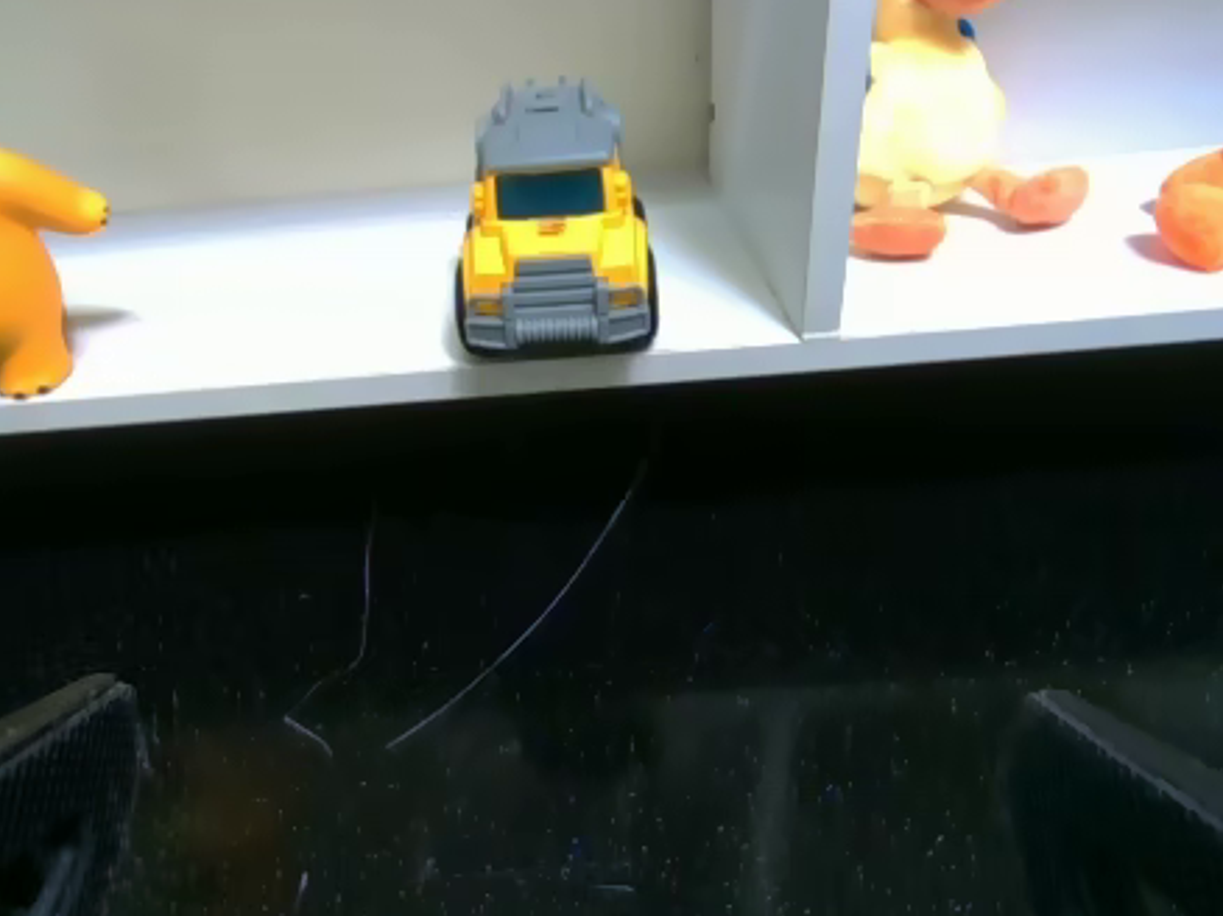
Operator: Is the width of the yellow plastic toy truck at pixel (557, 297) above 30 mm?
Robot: yes
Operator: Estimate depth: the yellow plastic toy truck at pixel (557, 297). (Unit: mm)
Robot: Approximately 281 mm.
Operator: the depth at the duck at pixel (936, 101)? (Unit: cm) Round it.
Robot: Roughly 34 cm from the viewpoint.
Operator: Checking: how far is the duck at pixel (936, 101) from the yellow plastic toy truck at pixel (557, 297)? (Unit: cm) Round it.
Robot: Around 18 cm.
